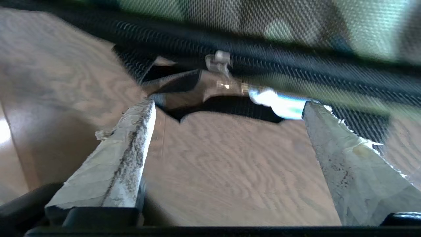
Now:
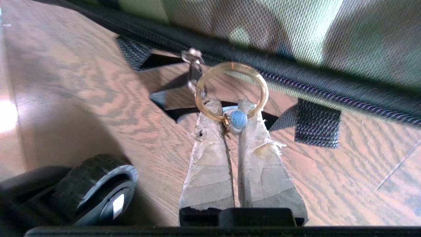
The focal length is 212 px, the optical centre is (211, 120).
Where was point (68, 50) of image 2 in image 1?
[58, 60]
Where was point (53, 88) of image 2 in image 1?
[47, 102]
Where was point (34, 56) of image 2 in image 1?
[22, 70]
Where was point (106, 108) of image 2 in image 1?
[106, 119]
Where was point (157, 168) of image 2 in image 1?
[166, 176]
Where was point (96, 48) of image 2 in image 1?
[89, 56]
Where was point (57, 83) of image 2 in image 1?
[50, 96]
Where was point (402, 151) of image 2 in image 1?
out of view
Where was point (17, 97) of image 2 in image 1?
[9, 114]
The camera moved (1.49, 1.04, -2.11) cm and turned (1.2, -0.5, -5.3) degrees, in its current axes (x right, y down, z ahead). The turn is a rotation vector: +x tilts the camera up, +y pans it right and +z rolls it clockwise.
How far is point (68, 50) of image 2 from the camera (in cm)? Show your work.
Match in image 1: (58, 60)
Lens distortion: small
Corrected for the turn = (58, 60) rotated by (-1.2, 0.5, 5.3) degrees = (68, 52)
Disparity in y = 52 - 50 = 2 px, too small to triangulate
Depth ~ 38.9 cm
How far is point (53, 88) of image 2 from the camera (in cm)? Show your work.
Match in image 1: (47, 102)
Lens distortion: small
Corrected for the turn = (47, 102) rotated by (-1.2, 0.5, 5.3) degrees = (52, 92)
Disparity in y = 92 - 88 = 4 px, too small to triangulate
Depth ~ 45.3 cm
